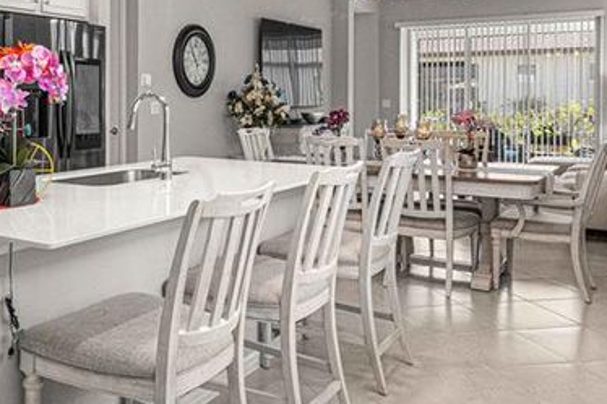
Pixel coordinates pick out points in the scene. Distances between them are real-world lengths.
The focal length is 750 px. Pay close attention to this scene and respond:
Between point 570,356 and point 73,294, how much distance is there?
257cm

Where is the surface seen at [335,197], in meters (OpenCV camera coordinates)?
(0.10, -0.03, 2.74)

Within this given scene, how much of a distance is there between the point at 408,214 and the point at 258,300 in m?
2.47

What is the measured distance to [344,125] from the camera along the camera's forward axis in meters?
6.34

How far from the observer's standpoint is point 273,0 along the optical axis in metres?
8.04

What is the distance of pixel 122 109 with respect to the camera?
19.0 feet

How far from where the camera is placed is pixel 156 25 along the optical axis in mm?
6095

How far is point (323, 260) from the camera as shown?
279 centimetres

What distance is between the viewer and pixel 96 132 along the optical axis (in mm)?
4866

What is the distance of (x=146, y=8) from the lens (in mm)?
5936

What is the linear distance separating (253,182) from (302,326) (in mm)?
1155

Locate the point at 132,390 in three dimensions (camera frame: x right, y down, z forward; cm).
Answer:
(-45, 49, 199)

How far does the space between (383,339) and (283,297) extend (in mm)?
1224

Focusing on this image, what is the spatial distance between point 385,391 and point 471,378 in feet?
1.53

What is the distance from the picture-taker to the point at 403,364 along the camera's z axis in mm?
3679

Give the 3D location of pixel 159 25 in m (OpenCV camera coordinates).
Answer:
(-1.22, -1.50, 6.14)

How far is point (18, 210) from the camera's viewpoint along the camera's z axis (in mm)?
2238

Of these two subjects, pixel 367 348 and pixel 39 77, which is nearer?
pixel 39 77

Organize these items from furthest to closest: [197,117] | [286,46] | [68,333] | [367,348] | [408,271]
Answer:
[286,46] > [197,117] > [408,271] > [367,348] > [68,333]

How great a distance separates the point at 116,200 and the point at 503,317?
9.00 ft

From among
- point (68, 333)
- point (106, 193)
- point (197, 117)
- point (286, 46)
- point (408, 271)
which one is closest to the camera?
point (68, 333)

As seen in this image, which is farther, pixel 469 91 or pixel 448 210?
pixel 469 91

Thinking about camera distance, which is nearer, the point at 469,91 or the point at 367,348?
the point at 367,348
